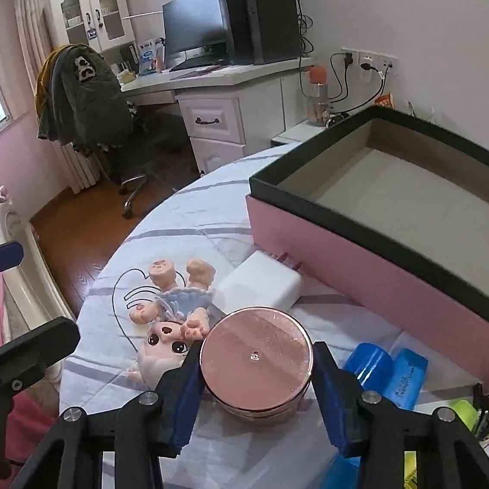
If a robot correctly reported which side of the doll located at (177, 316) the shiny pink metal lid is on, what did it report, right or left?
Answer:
right
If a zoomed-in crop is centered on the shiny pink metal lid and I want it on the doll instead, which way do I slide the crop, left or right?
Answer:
left
